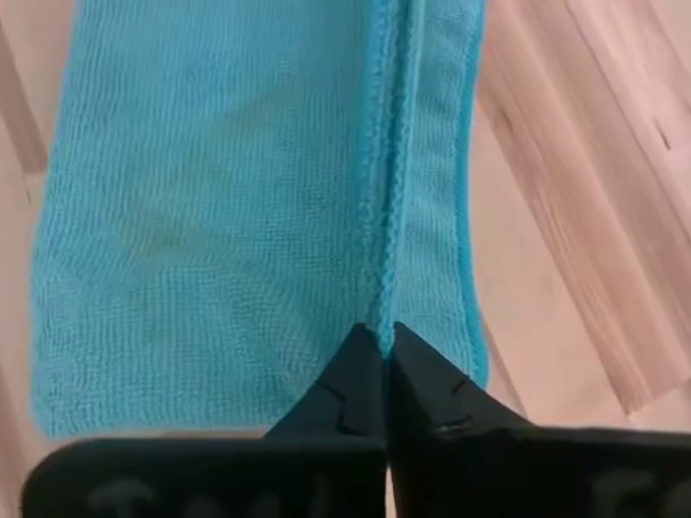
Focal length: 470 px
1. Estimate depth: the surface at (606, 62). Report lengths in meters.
0.252
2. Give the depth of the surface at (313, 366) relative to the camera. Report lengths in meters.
0.159
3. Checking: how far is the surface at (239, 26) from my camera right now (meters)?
0.180
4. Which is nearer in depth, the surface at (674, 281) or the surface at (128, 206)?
surface at (128, 206)
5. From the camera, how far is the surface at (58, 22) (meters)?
0.181
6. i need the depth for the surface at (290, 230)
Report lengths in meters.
0.168
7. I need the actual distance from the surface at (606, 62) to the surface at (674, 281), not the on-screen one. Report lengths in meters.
0.118
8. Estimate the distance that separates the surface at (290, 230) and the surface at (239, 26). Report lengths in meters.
0.083
